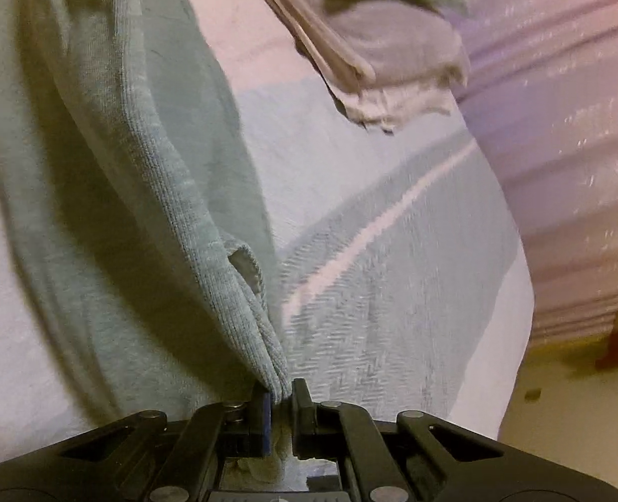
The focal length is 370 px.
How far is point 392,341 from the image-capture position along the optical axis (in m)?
0.47

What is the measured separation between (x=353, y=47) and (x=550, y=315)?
4.921ft

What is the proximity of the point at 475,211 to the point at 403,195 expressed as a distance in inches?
11.80

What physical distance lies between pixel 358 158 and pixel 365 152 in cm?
2.8

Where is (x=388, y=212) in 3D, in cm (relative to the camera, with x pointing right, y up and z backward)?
(12.1, 5.9, -55.1)

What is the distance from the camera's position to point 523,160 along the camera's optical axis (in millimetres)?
1312

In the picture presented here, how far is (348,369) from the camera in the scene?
40.2cm

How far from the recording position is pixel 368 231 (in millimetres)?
506

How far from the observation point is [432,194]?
0.67 metres

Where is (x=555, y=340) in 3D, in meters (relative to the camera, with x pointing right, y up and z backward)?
(1.182, -0.381, -1.427)

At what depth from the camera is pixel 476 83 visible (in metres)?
1.31

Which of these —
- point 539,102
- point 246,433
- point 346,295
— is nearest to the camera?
point 246,433

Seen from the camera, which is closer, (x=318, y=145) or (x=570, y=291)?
(x=318, y=145)

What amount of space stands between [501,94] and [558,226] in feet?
1.92

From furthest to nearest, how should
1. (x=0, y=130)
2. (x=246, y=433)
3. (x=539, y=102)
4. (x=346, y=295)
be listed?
1. (x=539, y=102)
2. (x=346, y=295)
3. (x=0, y=130)
4. (x=246, y=433)

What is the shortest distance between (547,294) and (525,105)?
0.82m

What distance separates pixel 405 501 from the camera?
0.05 meters

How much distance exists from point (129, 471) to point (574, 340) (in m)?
1.86

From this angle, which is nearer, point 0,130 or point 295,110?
point 0,130

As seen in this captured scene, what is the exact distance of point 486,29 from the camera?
119.0 cm

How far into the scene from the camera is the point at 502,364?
0.69 metres

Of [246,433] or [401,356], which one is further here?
[401,356]

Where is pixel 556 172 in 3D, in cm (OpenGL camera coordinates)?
(101.6, 34.6, -123.7)
